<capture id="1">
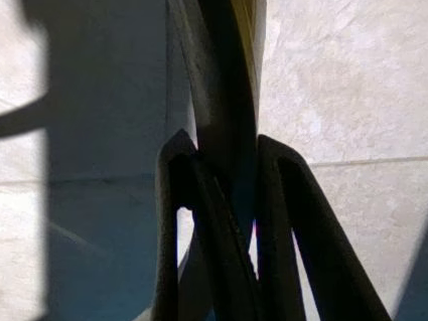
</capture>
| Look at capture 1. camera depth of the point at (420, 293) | 48.6 centimeters |
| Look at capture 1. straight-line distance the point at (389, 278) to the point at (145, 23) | 26.7 centimeters |
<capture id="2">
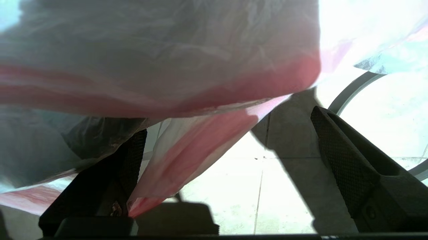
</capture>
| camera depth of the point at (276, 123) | 37.4 centimeters |
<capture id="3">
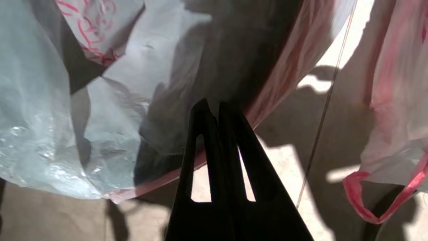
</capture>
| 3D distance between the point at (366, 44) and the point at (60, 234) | 59.8 centimeters |
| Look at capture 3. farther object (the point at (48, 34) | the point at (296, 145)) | the point at (296, 145) |
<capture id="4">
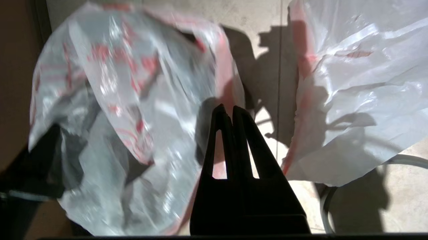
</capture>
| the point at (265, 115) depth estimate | 44.9 centimeters |
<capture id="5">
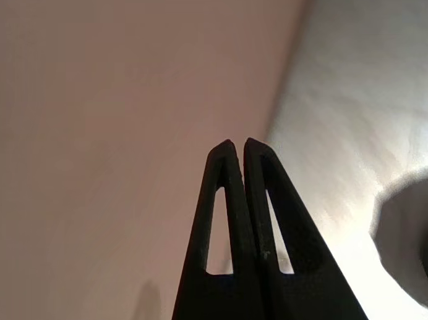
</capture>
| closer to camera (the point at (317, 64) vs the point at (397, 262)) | the point at (397, 262) |
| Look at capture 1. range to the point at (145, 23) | 31.5 centimeters |
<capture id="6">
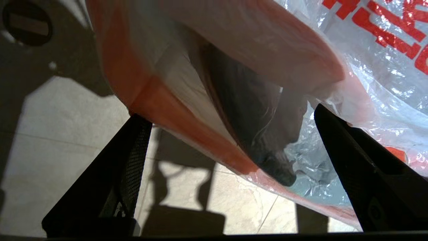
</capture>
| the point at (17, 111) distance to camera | 37.0 centimeters |
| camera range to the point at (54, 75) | 35.4 centimeters |
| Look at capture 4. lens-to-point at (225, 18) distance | 41.6 centimeters |
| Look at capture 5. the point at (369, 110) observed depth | 92.5 centimeters |
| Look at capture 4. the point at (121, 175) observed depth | 25.5 centimeters |
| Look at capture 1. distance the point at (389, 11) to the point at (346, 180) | 11.2 centimeters |
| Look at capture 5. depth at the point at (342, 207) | 82.6 centimeters |
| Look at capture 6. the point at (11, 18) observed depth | 32.0 centimeters |
